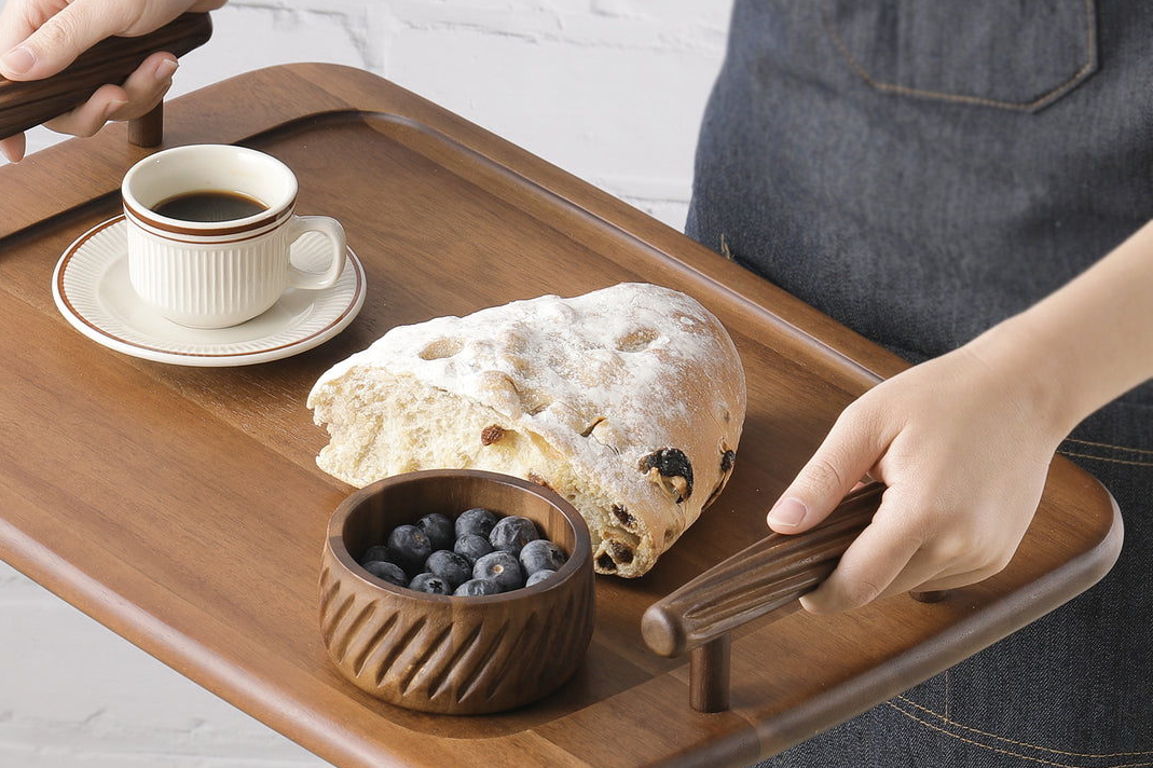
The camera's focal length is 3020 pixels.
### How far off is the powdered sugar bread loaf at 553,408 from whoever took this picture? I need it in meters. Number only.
1.292

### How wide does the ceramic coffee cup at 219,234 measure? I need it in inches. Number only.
3.3

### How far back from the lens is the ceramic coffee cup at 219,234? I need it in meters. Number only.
1.359

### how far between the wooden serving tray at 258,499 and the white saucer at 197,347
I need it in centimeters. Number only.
10.5

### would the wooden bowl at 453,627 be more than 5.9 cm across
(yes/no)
Yes.

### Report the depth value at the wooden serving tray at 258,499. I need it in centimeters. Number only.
129.3

